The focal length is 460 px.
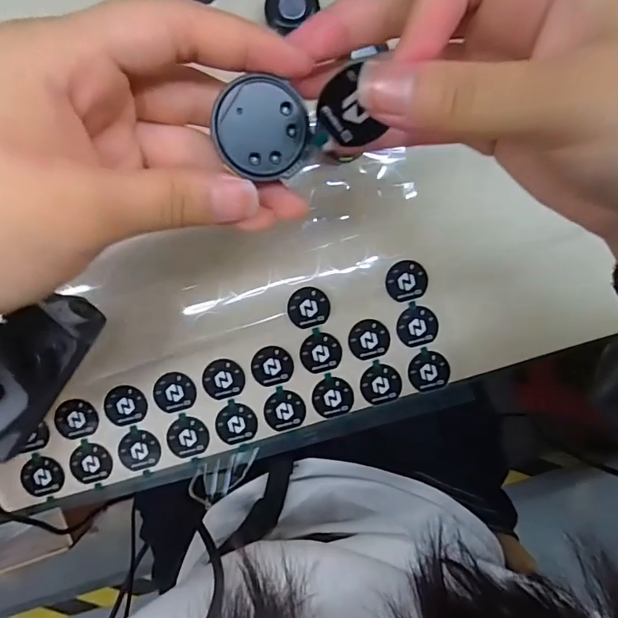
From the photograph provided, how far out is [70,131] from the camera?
113mm

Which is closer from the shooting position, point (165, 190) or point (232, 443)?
point (165, 190)

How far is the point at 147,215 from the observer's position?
0.126m

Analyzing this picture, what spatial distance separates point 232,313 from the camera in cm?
26.4

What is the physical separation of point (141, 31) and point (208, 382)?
18.7cm

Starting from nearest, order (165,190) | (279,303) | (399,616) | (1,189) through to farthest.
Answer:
(1,189), (165,190), (399,616), (279,303)

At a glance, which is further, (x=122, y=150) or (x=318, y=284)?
(x=318, y=284)

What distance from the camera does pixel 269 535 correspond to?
0.307m

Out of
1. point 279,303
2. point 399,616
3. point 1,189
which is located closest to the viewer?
point 1,189

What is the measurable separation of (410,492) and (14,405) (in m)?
0.273

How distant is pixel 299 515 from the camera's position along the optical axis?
320mm

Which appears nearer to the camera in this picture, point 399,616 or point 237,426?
point 399,616

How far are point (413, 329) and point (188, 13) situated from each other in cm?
19.5

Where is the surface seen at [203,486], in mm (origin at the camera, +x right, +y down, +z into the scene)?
(-85, 142, 366)

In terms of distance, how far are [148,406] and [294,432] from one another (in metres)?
0.086

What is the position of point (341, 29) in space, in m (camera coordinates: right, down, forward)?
(0.010, -0.085, 0.140)

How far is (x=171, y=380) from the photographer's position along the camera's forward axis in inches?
10.40

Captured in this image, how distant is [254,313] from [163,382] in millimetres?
66

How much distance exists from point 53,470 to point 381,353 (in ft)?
0.665

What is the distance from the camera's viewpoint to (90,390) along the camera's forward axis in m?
0.261

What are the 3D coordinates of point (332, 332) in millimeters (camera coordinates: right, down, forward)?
(14, 14, 265)

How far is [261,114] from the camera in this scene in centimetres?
13.6

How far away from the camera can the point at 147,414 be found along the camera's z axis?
0.266 metres
